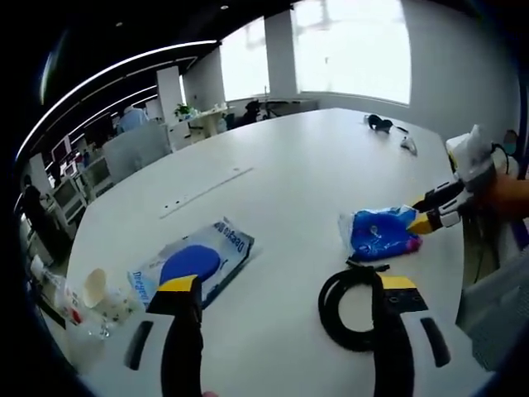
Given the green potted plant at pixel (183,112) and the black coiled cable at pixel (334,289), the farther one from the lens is the green potted plant.
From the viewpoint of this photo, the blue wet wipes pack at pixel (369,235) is 23.9 centimeters away.
